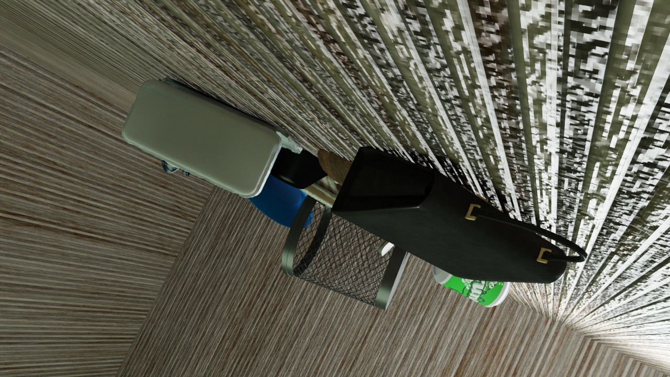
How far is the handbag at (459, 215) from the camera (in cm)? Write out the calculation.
Opposite edges: (346, 173), (557, 278)
Real span ≈ 20.7 cm
Apparent span = √((557 − 346)² + (278 − 173)²) = 236 px
Focal length ≈ 480 px
Distance = focal length × real span / apparent span = 480 × 20.7 / 236 = 42.1 cm
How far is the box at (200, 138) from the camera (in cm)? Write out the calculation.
Opposite edges: (143, 83), (298, 152)
Real span ≈ 22.7 cm
Apparent span = √((298 − 143)² + (152 − 83)²) = 170 px
Distance = focal length × real span / apparent span = 480 × 22.7 / 170 = 64.1 cm
